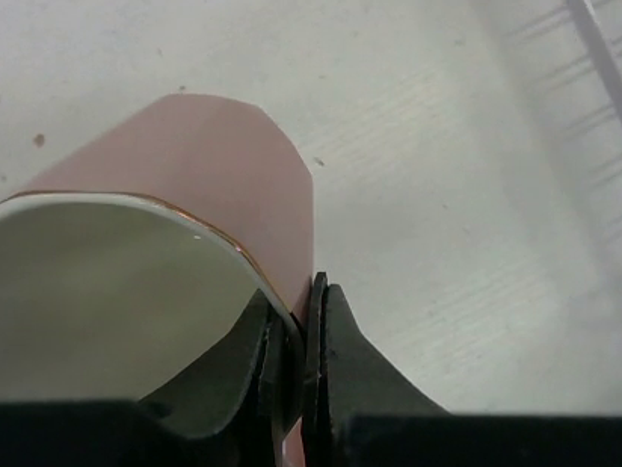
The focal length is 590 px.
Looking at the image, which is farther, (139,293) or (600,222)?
(600,222)

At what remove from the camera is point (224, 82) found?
0.28 meters

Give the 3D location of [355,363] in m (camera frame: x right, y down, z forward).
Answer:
(0.007, 0.021, 0.093)

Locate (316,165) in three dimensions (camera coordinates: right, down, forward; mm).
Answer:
(3, -33, 283)

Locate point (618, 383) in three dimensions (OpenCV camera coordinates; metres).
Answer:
(0.156, 0.076, 0.292)

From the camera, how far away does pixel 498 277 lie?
0.945ft

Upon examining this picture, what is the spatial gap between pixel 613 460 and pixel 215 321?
0.15 meters

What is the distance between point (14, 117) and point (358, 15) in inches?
6.67

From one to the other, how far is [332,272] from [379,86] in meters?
0.09

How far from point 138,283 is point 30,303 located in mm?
28

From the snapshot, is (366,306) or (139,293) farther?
(366,306)

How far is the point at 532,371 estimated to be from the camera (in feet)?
0.95

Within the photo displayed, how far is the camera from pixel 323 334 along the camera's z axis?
11.2 cm

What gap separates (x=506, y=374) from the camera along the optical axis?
0.29 m

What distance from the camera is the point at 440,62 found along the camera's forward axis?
28.3 cm

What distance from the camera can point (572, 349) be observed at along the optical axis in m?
0.29

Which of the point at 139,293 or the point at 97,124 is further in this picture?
the point at 97,124

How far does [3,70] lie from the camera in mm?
277

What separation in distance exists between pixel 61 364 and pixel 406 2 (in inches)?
8.79

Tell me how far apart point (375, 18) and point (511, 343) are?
0.17 metres

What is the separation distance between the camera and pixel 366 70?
28.2cm
